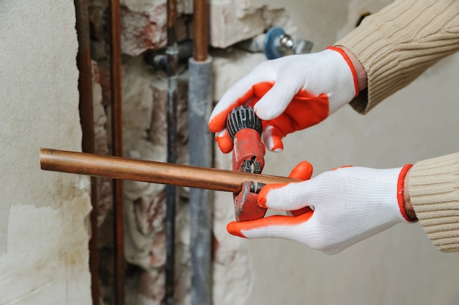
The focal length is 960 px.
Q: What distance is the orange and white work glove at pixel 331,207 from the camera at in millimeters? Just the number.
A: 1030
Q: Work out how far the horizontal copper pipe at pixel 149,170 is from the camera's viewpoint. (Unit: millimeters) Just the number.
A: 1011
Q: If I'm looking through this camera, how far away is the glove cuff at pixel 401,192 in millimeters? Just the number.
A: 1025
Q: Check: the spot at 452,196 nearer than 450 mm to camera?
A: no
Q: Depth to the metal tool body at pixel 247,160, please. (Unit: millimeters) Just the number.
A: 1056
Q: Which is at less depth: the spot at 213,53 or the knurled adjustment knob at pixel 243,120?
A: knurled adjustment knob at pixel 243,120
